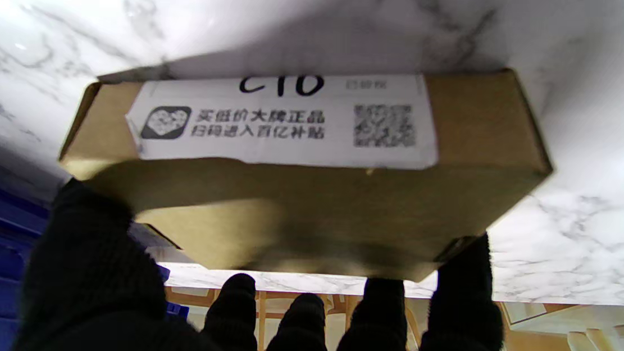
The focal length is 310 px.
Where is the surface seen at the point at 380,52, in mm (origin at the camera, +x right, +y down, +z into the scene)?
(17, -30, 77)

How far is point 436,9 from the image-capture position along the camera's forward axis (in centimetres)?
6.8

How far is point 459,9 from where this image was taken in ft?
0.222

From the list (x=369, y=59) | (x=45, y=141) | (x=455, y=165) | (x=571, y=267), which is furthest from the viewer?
(x=571, y=267)

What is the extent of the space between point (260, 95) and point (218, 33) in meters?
0.021

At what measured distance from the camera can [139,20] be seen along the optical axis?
0.070m

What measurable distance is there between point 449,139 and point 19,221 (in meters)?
0.204

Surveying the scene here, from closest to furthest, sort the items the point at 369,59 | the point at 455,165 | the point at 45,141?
the point at 455,165 < the point at 369,59 < the point at 45,141

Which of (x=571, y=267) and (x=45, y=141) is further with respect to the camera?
(x=571, y=267)

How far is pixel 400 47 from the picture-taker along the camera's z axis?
2.98 inches

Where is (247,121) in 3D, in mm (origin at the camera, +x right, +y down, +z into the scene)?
(-14, -11, 64)

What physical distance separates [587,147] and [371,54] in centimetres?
8.7

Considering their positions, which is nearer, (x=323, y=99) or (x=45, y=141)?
(x=323, y=99)

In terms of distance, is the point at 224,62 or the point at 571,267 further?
the point at 571,267

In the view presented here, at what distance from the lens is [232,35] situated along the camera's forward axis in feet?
0.242

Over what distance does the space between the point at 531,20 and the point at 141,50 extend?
9.3 cm

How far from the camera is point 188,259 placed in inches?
11.24

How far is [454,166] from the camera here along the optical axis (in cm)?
5.6

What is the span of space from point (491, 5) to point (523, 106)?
2.3 cm

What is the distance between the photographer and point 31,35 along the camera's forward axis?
0.074 metres

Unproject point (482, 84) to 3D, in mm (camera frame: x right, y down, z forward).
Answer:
(38, -21, 72)

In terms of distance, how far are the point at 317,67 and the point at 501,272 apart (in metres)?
0.261

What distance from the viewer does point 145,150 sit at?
6.2cm
